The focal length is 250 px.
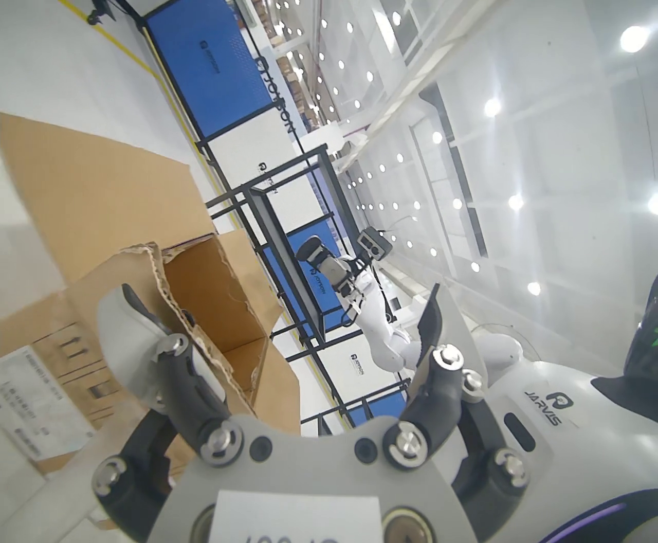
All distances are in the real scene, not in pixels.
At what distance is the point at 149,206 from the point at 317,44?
23.124 ft

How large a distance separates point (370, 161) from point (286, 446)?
7167 mm

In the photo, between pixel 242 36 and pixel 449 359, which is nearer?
pixel 449 359

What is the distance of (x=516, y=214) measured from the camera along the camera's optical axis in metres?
4.432

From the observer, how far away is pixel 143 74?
87.83 inches

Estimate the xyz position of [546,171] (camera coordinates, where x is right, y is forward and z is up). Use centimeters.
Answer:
(380.4, 379.1, 171.7)

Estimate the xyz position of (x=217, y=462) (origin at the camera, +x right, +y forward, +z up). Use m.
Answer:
(-0.022, 0.053, -0.042)

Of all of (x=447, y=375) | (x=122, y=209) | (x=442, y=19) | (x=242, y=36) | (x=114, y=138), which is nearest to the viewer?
(x=447, y=375)

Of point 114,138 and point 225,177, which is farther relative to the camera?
point 225,177

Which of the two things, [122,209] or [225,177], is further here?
[225,177]

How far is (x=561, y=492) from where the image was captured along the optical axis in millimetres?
282

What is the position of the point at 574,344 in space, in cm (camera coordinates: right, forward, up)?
(502.5, 439.6, -131.4)

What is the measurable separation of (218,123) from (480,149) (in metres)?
4.554

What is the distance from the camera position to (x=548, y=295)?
453.7cm

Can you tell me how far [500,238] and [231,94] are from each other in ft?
17.544

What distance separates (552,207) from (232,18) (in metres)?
5.401

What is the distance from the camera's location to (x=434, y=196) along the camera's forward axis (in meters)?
5.615

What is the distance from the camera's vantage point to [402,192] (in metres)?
6.314

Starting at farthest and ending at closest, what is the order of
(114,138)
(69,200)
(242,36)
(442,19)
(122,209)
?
(442,19) → (242,36) → (114,138) → (122,209) → (69,200)

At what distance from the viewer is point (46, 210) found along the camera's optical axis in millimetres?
151

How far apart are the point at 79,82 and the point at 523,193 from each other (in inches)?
232.29

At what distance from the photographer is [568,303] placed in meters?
4.265

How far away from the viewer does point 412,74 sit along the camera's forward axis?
4130 mm
